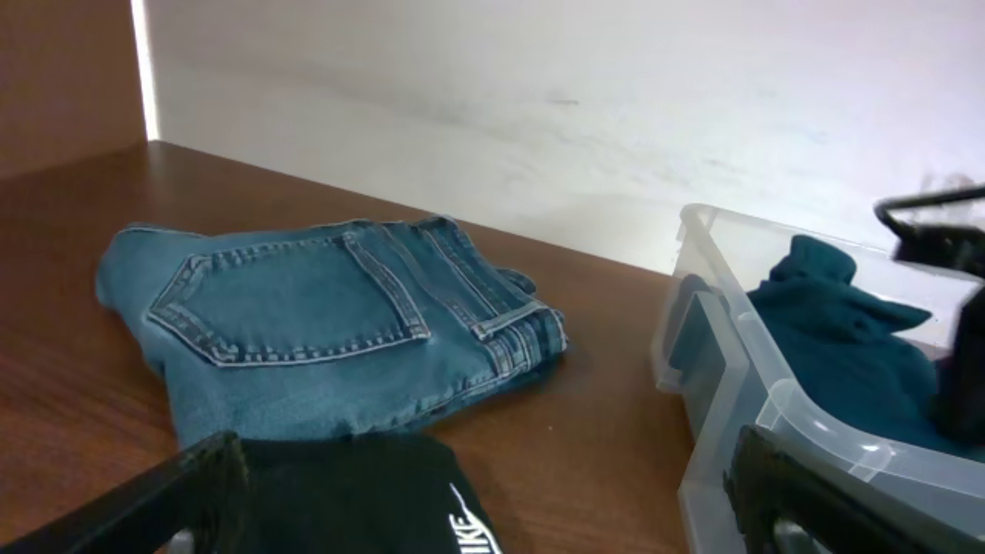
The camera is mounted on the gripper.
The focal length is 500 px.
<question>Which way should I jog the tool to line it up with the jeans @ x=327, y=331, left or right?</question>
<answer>left</answer>
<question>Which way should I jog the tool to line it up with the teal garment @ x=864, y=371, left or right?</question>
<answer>right</answer>
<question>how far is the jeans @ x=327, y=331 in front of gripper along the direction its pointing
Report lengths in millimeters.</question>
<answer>193</answer>
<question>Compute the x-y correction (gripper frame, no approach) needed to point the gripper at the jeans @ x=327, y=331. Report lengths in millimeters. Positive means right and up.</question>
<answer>[-104, -94]</answer>
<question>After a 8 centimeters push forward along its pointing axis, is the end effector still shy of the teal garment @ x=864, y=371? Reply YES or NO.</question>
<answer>YES</answer>
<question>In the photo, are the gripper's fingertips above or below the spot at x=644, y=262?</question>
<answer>below</answer>
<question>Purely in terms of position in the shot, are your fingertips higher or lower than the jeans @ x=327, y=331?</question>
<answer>lower</answer>
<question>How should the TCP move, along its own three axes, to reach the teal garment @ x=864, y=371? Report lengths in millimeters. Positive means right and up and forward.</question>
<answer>[233, -117, 183]</answer>
